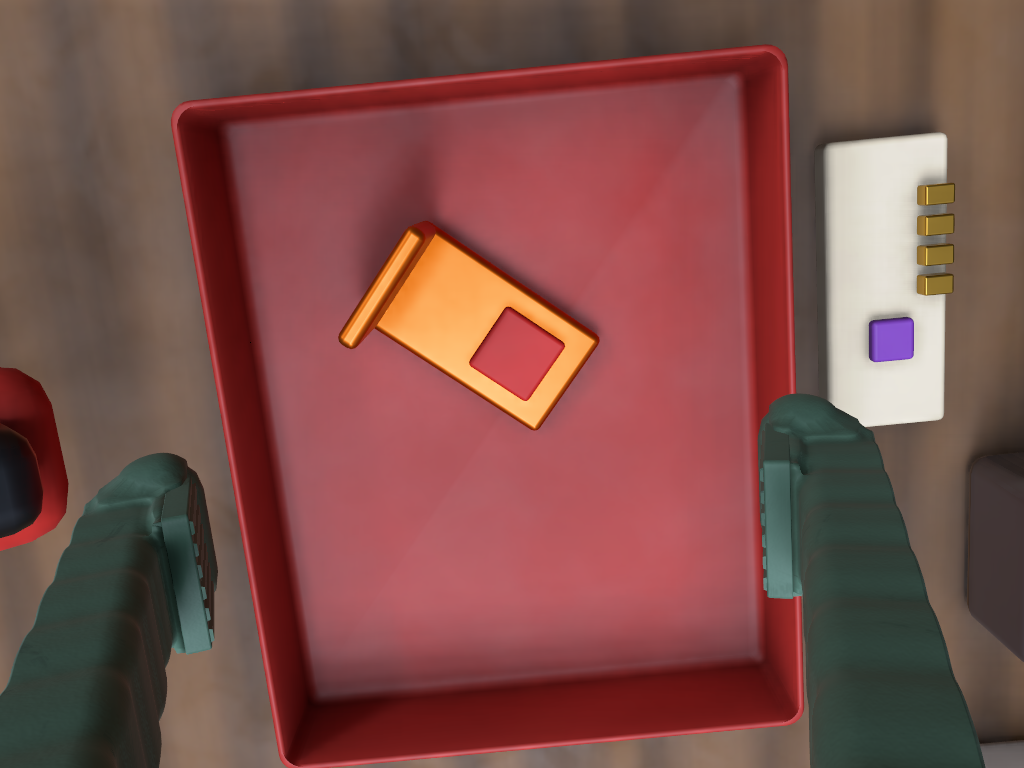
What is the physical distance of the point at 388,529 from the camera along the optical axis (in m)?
0.40

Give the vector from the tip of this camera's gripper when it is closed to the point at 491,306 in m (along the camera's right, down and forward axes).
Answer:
(-0.001, -0.062, 0.133)

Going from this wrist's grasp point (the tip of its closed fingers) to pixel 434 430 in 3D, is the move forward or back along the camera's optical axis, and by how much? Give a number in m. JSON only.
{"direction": "forward", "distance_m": 0.153}

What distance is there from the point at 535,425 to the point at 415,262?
0.291 feet

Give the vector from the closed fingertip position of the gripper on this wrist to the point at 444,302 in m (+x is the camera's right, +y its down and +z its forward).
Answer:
(-0.021, -0.063, 0.132)

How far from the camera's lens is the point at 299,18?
35.1 centimetres

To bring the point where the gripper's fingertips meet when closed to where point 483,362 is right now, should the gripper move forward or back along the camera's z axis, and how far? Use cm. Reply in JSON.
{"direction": "forward", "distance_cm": 13.3}

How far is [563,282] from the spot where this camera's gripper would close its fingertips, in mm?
161

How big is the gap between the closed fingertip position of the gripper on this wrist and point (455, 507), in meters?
0.16

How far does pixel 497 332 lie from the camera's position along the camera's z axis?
0.36 meters

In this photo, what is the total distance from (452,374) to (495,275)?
0.05 metres

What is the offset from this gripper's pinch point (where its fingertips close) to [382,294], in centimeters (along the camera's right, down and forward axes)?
(-3.8, -6.1, 7.6)

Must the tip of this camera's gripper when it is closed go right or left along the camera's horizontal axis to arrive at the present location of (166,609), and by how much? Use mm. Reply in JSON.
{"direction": "left", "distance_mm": 67}

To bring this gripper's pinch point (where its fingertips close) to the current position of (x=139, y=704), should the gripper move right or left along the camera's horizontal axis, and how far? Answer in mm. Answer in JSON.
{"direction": "left", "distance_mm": 52}

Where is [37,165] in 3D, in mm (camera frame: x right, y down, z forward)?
(-196, -90, 362)

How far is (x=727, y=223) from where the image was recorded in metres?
0.37

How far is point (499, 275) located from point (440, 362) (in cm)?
4.4

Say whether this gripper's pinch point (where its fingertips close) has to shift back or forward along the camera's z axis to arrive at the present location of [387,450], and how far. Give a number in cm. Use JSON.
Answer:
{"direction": "forward", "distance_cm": 15.5}

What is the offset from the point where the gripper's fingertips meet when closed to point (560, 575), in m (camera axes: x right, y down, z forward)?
(0.029, 0.058, 0.169)

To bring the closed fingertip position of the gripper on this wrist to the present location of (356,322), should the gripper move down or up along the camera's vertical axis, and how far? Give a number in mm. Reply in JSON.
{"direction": "up", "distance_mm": 51}
